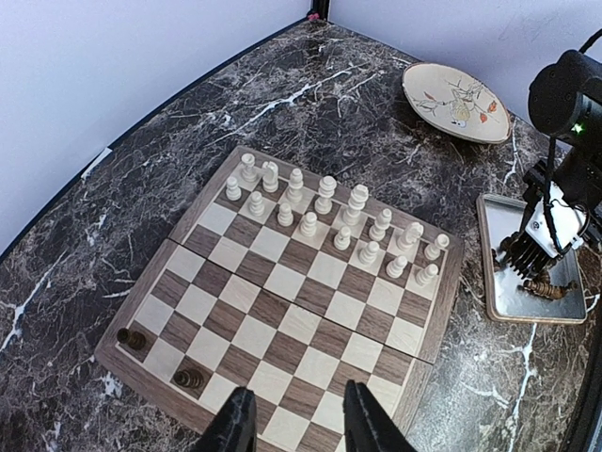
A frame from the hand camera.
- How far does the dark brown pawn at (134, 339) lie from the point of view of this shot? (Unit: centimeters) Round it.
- about 25 centimetres
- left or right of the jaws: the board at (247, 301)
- left
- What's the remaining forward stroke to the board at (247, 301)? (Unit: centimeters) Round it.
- about 17 centimetres
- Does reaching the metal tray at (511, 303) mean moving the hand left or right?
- right
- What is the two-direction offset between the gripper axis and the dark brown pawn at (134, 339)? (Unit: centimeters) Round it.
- left by 14 centimetres; down by 10 centimetres
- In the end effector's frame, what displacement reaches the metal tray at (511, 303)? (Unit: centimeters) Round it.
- right by 25 centimetres; down by 12 centimetres; forward by 19 centimetres
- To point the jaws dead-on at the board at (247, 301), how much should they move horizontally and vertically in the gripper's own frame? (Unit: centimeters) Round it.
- left by 4 centimetres; down by 9 centimetres
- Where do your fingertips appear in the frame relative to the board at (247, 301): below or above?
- below
